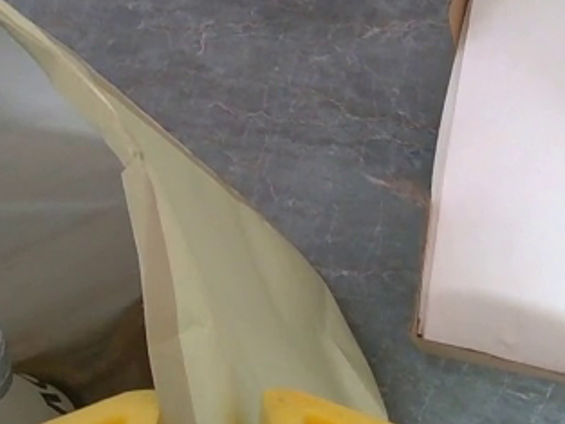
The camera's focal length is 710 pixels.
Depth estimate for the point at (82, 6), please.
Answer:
approx. 44.5cm
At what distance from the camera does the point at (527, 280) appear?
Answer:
approx. 29.6cm
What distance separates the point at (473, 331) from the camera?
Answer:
approx. 29.5cm
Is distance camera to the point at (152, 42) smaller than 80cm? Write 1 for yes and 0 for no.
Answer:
1
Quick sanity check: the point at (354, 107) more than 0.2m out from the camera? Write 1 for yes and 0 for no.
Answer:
1
